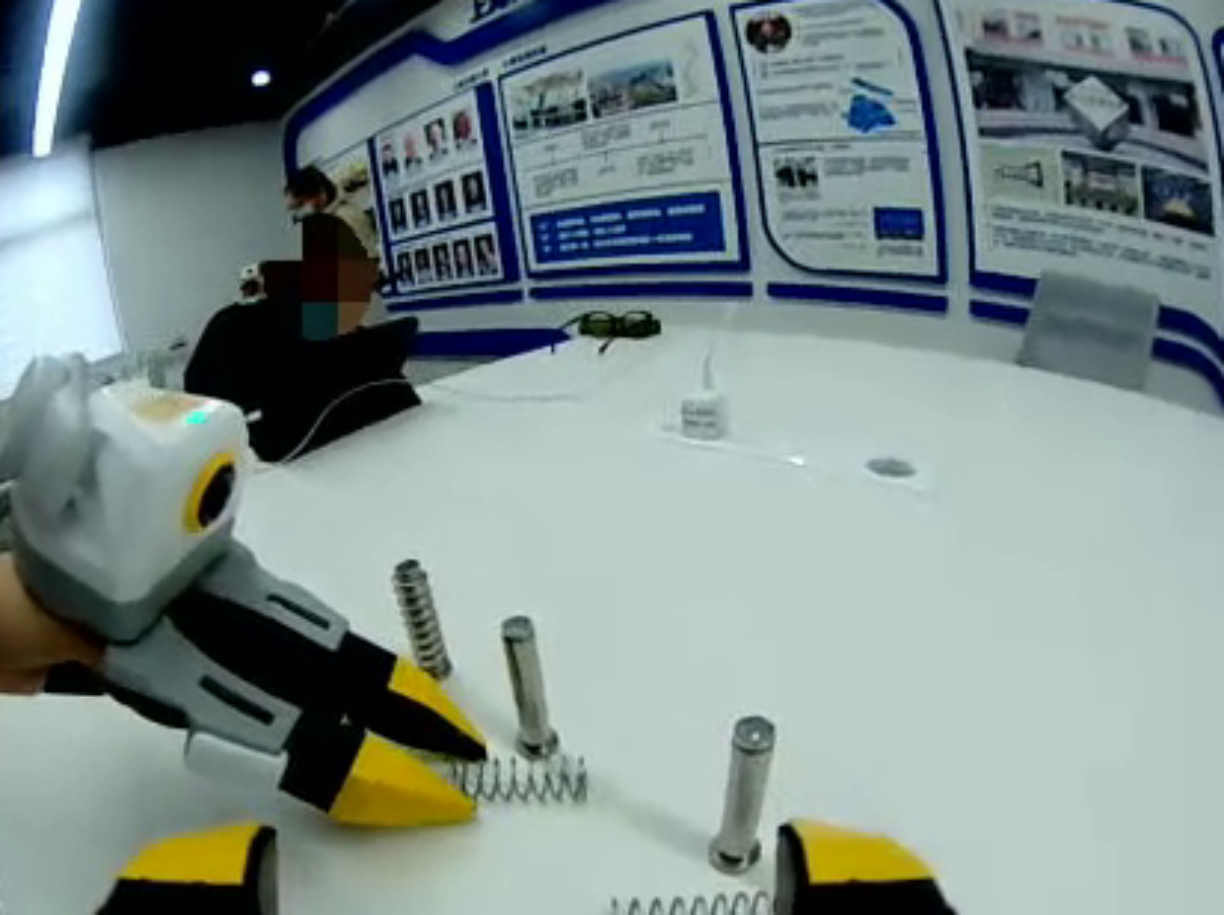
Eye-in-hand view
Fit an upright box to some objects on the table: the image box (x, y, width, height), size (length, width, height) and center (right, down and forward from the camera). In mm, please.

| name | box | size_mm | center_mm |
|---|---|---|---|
| silver metal pin | [708, 714, 66, 160] | [14, 8, 58] | [41, 97, 156] |

